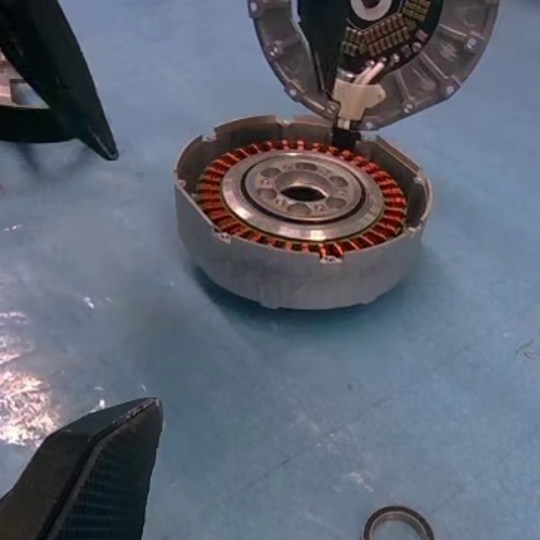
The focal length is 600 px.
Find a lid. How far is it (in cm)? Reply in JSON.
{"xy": [29, 27], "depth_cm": 17.3}
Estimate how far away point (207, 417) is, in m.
0.19
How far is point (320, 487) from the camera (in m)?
0.18
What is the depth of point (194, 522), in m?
0.17
